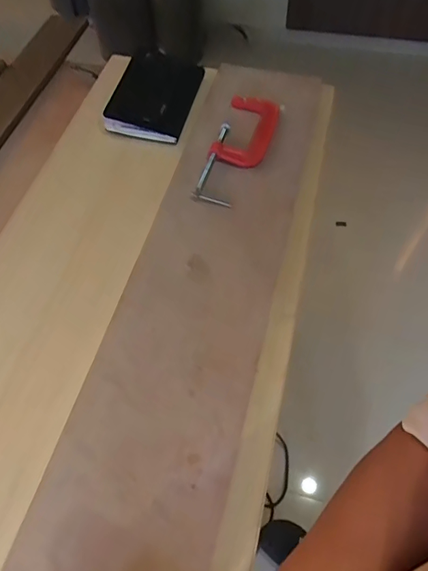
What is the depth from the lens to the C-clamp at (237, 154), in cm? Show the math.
Opposite edges: (262, 99), (214, 204)
Physical size across the view ≈ 20.9 cm
Size in pixels = √((262 − 214)² + (204 − 99)²) = 115 px
Focal length ≈ 430 px
Depth = focal length × physical size ÷ size in pixels = 430 × 20.9 ÷ 115 = 78.1 cm
